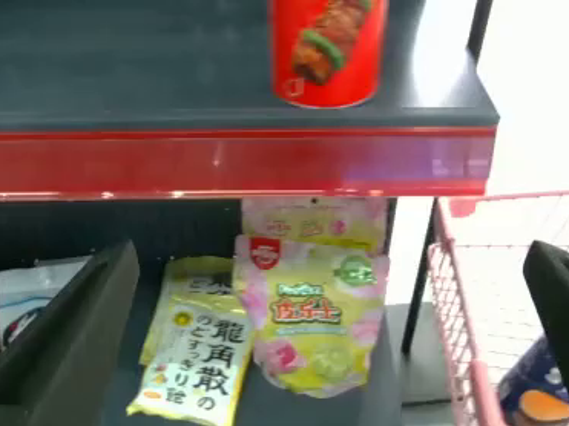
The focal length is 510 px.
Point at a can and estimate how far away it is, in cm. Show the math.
Position in the image: (327, 31)
Endpoints: (272, 53), (381, 53)
Span in pixels = 381 - 272 = 109 px
Physical span ≈ 6.1 cm
Distance = focal length * physical span / span in pixels = 510 * 6.1 / 109 = 28.5 cm
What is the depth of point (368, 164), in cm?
29.6
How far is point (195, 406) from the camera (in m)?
0.613
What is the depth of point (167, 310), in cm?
70.1
